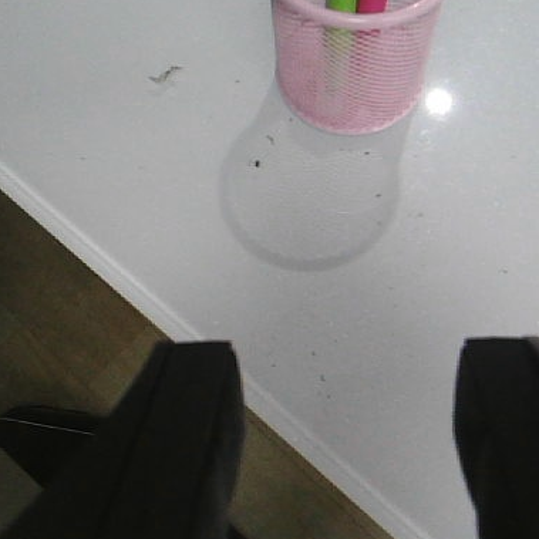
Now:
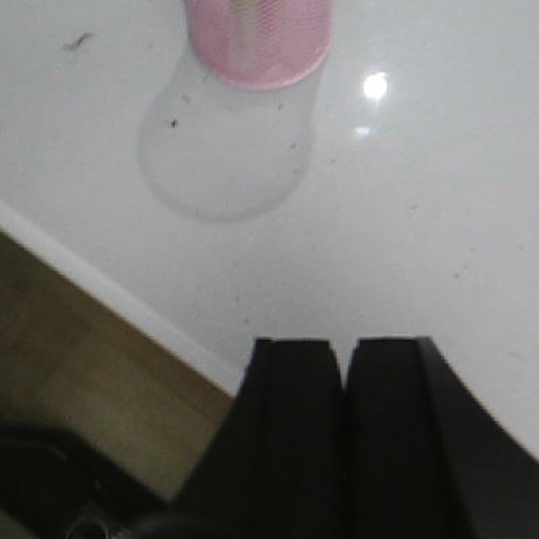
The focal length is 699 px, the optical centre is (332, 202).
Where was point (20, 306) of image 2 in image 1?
[80, 295]
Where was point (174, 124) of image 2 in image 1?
[257, 164]
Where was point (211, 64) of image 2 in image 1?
[298, 105]
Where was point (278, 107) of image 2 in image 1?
[363, 152]
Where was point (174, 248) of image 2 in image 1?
[252, 295]
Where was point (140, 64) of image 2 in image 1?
[226, 100]
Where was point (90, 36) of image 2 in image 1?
[177, 68]
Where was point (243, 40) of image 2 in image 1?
[336, 87]
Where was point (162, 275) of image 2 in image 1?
[239, 322]
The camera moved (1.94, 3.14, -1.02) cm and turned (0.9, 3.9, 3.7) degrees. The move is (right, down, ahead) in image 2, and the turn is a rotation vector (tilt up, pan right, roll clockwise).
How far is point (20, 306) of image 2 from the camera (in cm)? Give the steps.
Same point in image 1: (80, 295)
Lens distortion: small
Without the rotation = (80, 295) rotated by (-0.9, -3.9, -3.7) degrees = (31, 327)
Shift in y = 327 - 306 = 21 px
Pixels from centre = 327 - 202 = 125 px
Depth = (focal length * move down - pixels from centre * move ahead) / shift = (699 * 3.14 - 125 * (-1.02)) / 21 = (2194.86 - (-127.5)) / 21 = 2322.36 / 21 = 110.6 cm
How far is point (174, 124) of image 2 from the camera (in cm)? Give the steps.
Same point in image 1: (257, 164)
Lens distortion: small
Without the rotation = (257, 164) rotated by (-0.9, -3.9, -3.7) degrees = (207, 181)
Shift in y = 181 - 124 = 57 px
Pixels from centre = 181 - 202 = -21 px
Depth = (focal length * move down - pixels from centre * move ahead) / shift = (699 * 3.14 - (-21) * (-1.02)) / 57 = (2194.86 - 21.42) / 57 = 2173.44 / 57 = 38.1 cm
